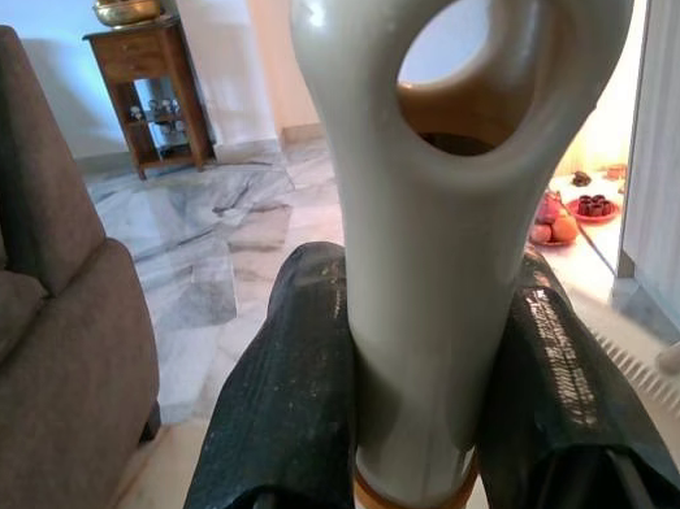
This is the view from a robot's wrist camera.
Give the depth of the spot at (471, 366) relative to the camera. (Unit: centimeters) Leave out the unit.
6.7
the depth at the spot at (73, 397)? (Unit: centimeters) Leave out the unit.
82.3
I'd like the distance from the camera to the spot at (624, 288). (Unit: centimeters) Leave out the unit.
128.7
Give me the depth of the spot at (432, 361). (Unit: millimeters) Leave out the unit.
65
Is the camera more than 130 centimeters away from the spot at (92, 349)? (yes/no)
No.
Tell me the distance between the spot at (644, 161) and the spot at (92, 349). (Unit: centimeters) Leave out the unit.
114.8
